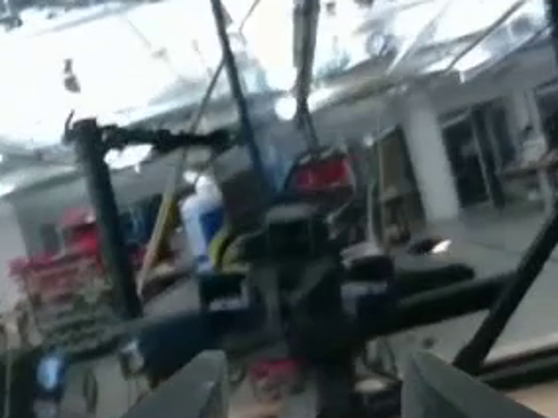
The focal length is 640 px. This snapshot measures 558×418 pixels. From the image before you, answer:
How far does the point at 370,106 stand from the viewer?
4.235 metres

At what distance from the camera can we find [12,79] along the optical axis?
159.44 inches

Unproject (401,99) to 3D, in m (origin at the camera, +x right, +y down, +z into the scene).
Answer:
(0.795, -0.709, 4.261)

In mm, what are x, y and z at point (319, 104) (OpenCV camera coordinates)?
(251, -658, 4164)

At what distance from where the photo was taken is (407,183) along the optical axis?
427.9 cm

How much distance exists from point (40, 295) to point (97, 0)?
1.706 m

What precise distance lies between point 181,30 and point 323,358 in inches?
144.02

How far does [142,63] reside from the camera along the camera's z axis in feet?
13.394

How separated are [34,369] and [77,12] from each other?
2.072 m

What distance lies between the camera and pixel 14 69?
3994mm

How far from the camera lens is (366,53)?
4193mm

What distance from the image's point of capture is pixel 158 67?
4104 millimetres

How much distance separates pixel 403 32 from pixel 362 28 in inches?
10.82

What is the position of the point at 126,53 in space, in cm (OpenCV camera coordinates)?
(-95.8, -96.4, 405.3)

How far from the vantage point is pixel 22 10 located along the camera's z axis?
3600mm

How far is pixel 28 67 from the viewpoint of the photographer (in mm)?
4004
